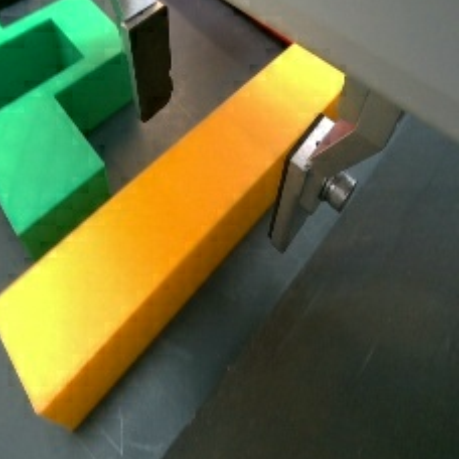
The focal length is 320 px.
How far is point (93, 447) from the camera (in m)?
0.127
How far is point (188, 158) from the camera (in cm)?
14.5
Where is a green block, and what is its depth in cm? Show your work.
Position in the image: (65, 79)
Opposite edges: (37, 13), (37, 256)
Span in the image = 256 − 13 = 243 px
True span ≈ 12.7 cm
Distance = focal length × true span ÷ span in the image = 320 × 12.7 ÷ 243 = 16.7 cm
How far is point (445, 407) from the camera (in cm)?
7.8
